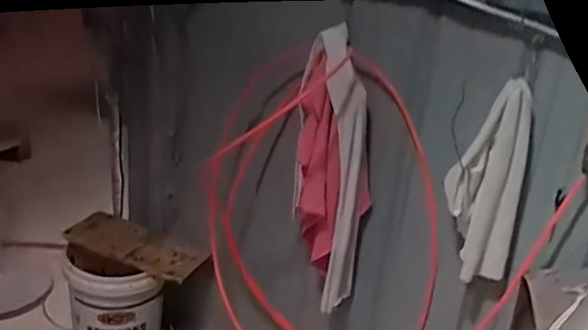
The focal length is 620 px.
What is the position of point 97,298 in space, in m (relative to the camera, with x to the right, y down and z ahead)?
(-0.541, 0.367, 1.716)

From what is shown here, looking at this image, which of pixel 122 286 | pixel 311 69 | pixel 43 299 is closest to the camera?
pixel 311 69

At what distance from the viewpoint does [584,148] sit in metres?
1.214

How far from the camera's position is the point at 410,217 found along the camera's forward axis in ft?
5.310

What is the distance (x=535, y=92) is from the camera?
1.213m

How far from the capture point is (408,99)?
58.70 inches

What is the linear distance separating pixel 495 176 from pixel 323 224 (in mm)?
434

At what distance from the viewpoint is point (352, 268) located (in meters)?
1.617

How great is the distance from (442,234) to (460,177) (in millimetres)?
213

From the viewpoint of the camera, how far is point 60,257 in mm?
2342

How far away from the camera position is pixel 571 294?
1214 mm

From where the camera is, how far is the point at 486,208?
1321mm

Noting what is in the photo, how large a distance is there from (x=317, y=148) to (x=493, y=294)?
521 millimetres

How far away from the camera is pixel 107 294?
1705 mm

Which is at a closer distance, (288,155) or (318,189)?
(318,189)

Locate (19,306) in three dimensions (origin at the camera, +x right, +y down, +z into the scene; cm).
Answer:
(-93.5, 48.3, 212.0)

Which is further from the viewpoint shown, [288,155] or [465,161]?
[288,155]

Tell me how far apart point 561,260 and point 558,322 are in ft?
0.527

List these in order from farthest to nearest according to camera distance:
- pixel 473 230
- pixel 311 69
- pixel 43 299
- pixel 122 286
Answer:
pixel 43 299 > pixel 122 286 > pixel 311 69 > pixel 473 230

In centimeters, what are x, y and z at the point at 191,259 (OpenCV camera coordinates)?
(-30.0, 27.7, 182.5)

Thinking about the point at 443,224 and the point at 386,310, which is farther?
the point at 386,310

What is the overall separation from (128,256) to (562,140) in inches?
43.12

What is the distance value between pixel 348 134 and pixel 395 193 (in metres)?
0.231
